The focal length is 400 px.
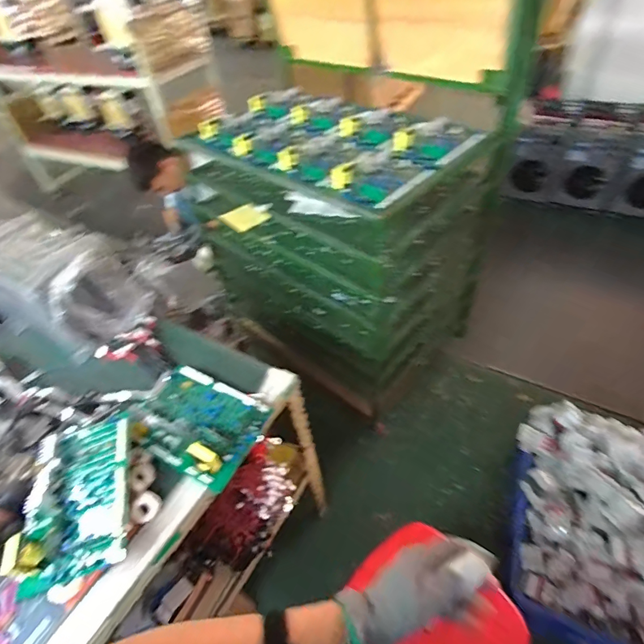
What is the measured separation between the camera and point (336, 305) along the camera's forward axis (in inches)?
51.87

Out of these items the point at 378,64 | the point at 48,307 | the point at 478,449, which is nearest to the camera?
the point at 48,307

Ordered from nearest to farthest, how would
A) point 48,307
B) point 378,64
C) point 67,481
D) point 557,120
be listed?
point 67,481 → point 48,307 → point 378,64 → point 557,120

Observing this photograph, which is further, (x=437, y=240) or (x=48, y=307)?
(x=437, y=240)

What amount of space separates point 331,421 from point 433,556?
1.215 metres

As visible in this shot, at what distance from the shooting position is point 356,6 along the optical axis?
1168 millimetres

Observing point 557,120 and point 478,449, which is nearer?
point 478,449

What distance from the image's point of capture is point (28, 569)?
1.905ft

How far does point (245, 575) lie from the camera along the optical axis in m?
0.942

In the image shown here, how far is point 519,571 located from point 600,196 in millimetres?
2194

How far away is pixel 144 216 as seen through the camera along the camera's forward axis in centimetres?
257.3

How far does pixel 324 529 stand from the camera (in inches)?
56.74

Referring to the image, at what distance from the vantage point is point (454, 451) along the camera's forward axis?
1.421 meters

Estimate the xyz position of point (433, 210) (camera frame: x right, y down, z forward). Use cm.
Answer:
(31.6, -31.6, 114.5)

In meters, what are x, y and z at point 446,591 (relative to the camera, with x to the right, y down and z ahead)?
(0.107, 0.232, 0.347)

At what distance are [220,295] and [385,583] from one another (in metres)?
1.013

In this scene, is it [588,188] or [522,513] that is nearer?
[522,513]

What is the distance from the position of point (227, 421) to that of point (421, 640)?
0.517 metres

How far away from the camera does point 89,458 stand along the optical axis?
26.93 inches

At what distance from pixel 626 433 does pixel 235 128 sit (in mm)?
1447

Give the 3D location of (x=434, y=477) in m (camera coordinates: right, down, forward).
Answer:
(0.390, 0.539, 1.399)

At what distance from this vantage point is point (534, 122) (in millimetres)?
2264

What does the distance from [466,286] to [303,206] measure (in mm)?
725
